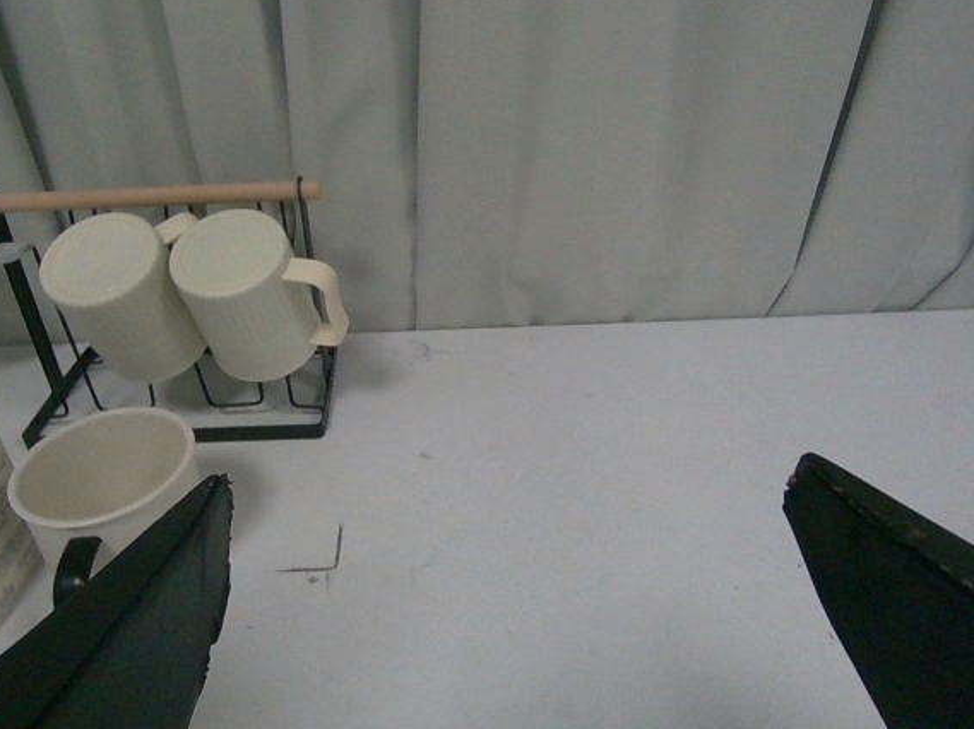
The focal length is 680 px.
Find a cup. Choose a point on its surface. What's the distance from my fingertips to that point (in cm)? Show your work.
Where the fingertips would meet: at (480, 479), depth ≈ 10.0 cm
Cup: at (238, 274), depth ≈ 41.4 cm
Forward = object depth − fingertip depth = 41.4 − 10.0 = 31.4 cm
Right of the fingertips ≈ -12.2 cm
Down from the fingertips ≈ -5.4 cm
Straight-line distance = √(forward² + right² + down²) = √(31.4² + (-12.2)² + (-5.4)²) = 34.1 cm
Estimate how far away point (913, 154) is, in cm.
53.6
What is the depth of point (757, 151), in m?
0.537
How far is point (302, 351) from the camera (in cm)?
47.8
